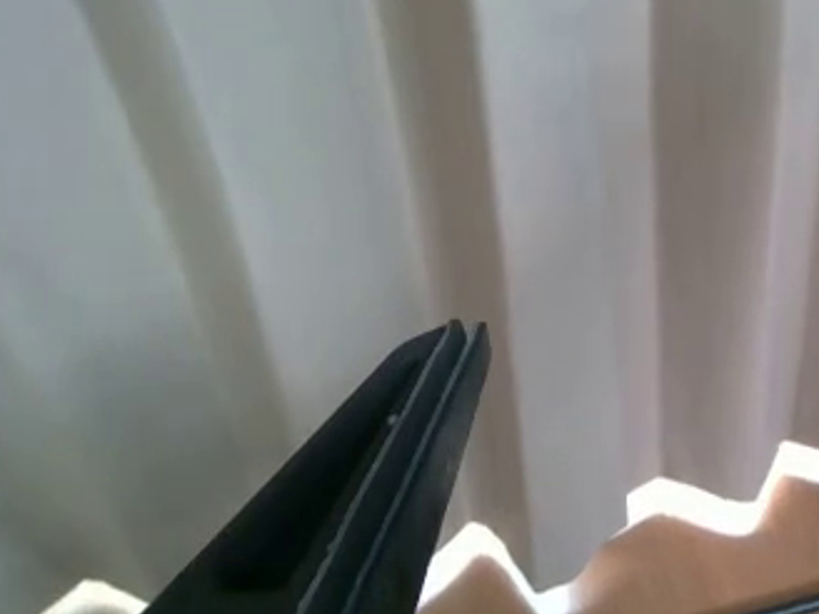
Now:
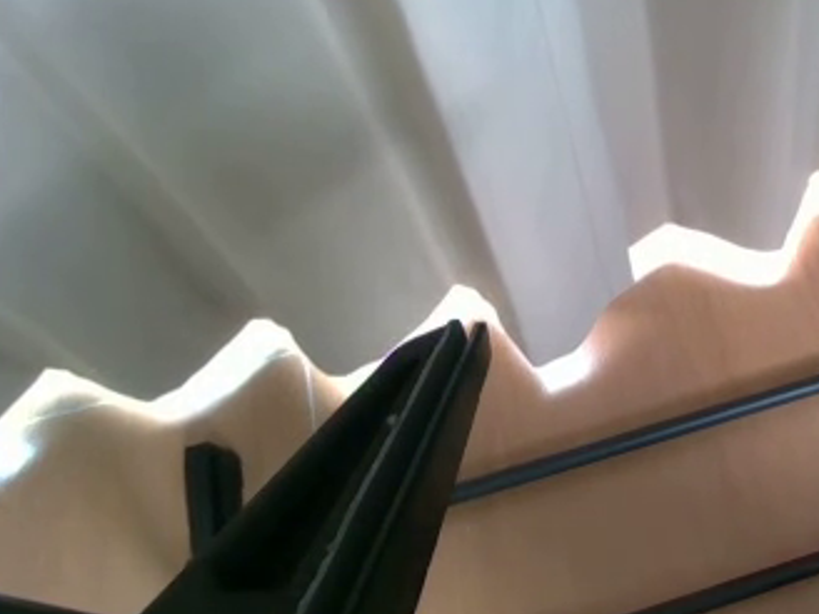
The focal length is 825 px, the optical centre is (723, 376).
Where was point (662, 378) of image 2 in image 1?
[649, 606]
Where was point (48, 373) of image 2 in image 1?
[86, 584]
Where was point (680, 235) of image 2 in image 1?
[669, 488]
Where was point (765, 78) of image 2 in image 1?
[745, 348]
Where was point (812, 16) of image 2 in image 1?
[780, 306]
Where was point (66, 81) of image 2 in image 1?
[239, 315]
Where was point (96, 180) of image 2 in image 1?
[213, 400]
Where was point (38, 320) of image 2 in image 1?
[118, 520]
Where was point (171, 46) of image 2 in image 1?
[320, 295]
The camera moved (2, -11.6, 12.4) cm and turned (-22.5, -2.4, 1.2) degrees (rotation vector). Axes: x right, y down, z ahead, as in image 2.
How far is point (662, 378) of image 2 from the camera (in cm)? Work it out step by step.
Same point in image 1: (649, 606)
Lens distortion: small
With the camera's turn undone = (649, 606) rotated by (22.5, 2.4, -1.2) degrees = (687, 277)
Shift in y = 277 − 378 = -101 px
Pixels from centre = 277 − 376 = -99 px
Depth = (focal length × move down − pixels from centre × move ahead) / shift = (825 × (-11.6) − (-99) × 12.4) / (-101) = (-9570 − (-1227.6)) / (-101) = -8342.4 / (-101) = 82.6 cm
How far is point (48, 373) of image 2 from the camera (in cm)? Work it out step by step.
Same point in image 1: (86, 584)
Lens distortion: too large to triangulate
Estimated depth ≈ 79.3 cm
